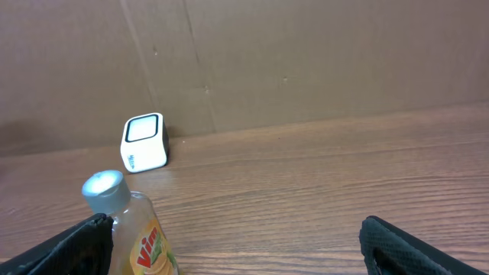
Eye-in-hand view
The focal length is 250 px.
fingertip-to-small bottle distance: 6.2 in.
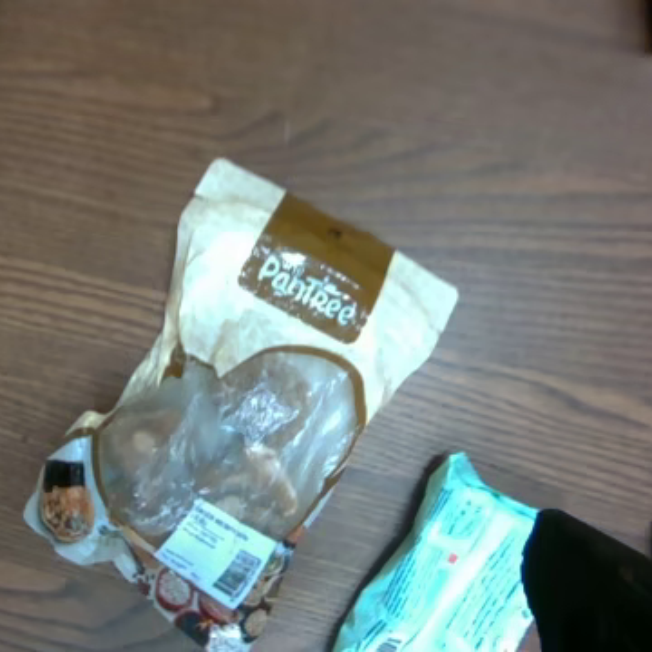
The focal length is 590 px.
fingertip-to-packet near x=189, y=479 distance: 7.4 in.
